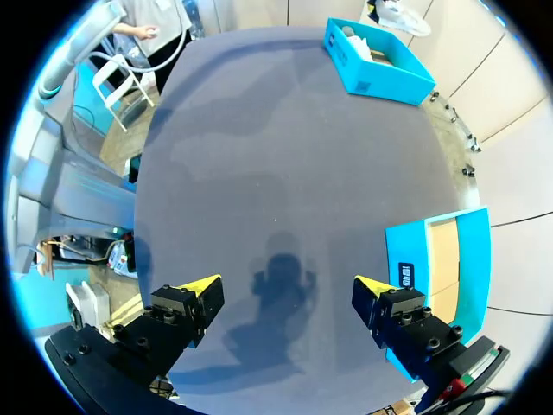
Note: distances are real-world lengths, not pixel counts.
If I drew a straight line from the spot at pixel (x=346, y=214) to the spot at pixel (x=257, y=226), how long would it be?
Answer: 194 mm
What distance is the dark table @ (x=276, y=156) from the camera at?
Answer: 405 mm
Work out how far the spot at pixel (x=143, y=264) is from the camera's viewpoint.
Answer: 351 mm
